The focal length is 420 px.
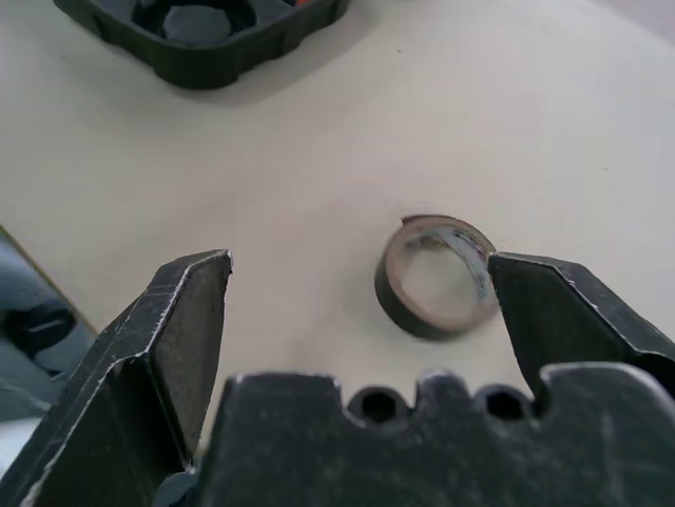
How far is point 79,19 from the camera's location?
210 millimetres

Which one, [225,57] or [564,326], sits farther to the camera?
[225,57]

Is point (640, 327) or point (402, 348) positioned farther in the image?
point (402, 348)

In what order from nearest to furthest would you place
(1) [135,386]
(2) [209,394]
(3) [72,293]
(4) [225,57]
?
1. (1) [135,386]
2. (2) [209,394]
3. (3) [72,293]
4. (4) [225,57]

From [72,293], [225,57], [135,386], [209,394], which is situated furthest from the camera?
[225,57]

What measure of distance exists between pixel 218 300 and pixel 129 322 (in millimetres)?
30

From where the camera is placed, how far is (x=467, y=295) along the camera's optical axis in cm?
17.1

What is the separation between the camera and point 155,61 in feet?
0.642

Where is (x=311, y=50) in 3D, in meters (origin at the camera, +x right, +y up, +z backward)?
(-0.012, 0.112, -0.231)

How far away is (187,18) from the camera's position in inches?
8.12

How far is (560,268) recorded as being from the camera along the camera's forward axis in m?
0.076

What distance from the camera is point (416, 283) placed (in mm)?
171

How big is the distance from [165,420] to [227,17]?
0.207 meters

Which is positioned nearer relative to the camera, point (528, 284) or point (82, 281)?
point (528, 284)

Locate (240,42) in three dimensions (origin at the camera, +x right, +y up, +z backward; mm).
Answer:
(-43, 99, -195)

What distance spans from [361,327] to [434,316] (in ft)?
0.092

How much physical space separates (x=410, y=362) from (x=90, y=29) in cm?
22.7

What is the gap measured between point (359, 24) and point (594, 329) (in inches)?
9.35

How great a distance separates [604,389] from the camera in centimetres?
5.0

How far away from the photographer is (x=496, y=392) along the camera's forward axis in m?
0.055

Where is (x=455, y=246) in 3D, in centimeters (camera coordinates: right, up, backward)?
(5.3, 0.2, -17.9)

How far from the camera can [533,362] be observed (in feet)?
0.276

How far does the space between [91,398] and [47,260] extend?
13.2 centimetres
